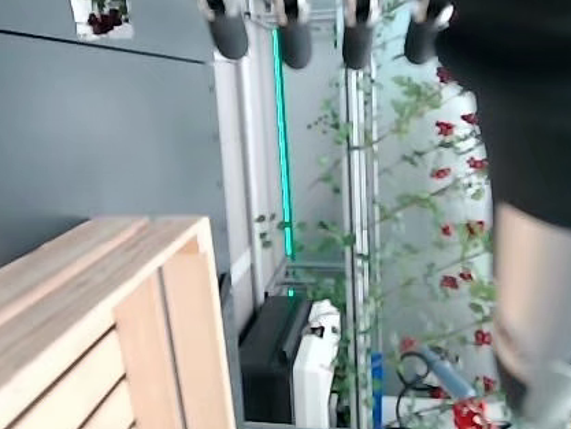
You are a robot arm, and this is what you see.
Quick one: depth of point 531,380?

Roughly 0.093 m

Quick one: depth of point 522,217?

Roughly 0.071 m

Quick one: depth of point 490,115?

Roughly 0.065 m

Quick one: depth of point 548,332?

Roughly 0.082 m

